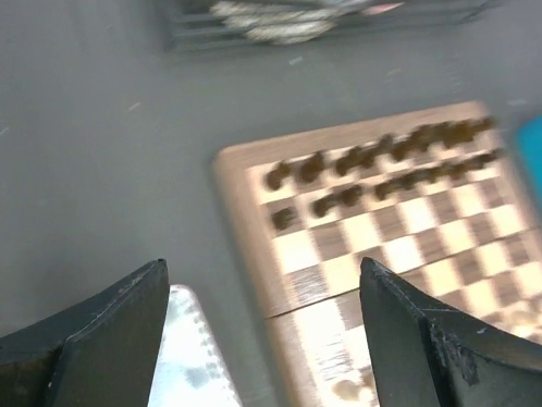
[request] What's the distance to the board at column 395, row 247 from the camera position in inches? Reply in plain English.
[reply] Somewhere near 14.5 inches.
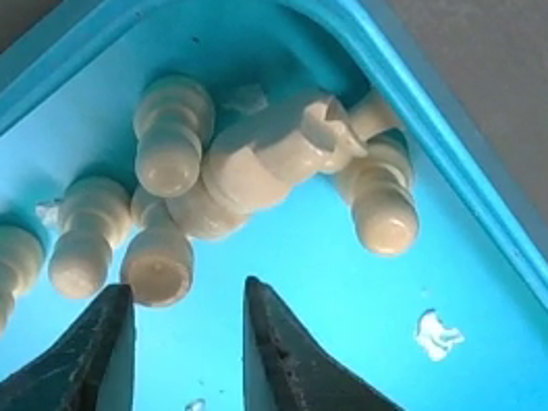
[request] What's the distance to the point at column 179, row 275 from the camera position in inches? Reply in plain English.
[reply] Somewhere near 5.7 inches.
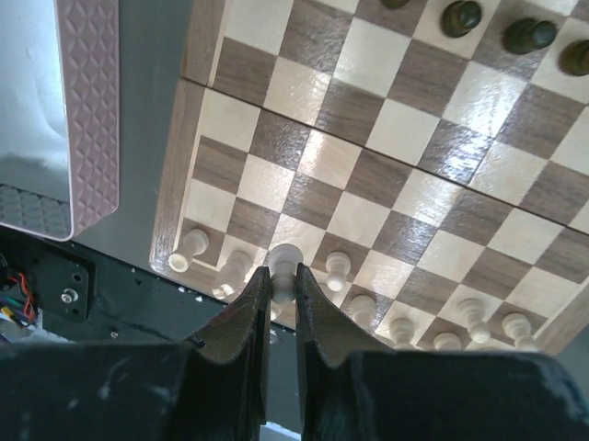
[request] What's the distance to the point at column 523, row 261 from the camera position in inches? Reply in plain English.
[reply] Somewhere near 8.4 inches.
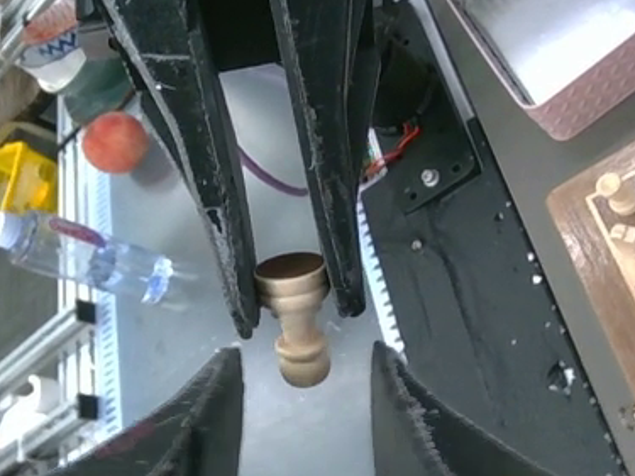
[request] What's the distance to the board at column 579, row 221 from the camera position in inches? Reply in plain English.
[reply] Somewhere near 15.9 inches.
